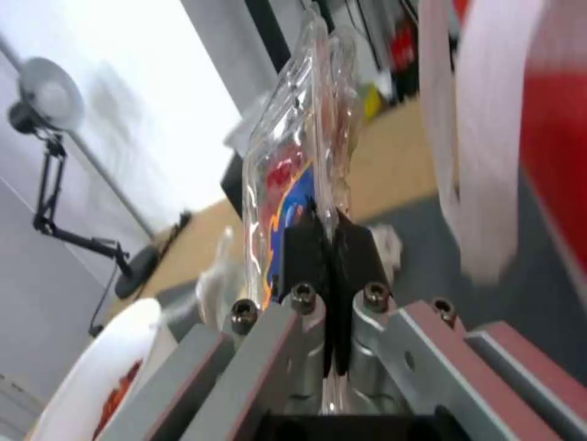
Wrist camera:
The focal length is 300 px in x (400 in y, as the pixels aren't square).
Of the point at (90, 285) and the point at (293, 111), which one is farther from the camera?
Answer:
the point at (90, 285)
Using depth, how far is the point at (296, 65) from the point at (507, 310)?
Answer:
about 27.6 centimetres
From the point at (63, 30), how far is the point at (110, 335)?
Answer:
about 62.7 centimetres
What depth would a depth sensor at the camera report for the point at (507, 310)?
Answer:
about 28.5 centimetres
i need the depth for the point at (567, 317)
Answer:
about 25.8 centimetres
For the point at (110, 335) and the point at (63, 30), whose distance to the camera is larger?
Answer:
the point at (63, 30)
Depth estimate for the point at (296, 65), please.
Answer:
about 14.5 centimetres
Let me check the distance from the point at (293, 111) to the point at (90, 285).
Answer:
about 136.4 centimetres
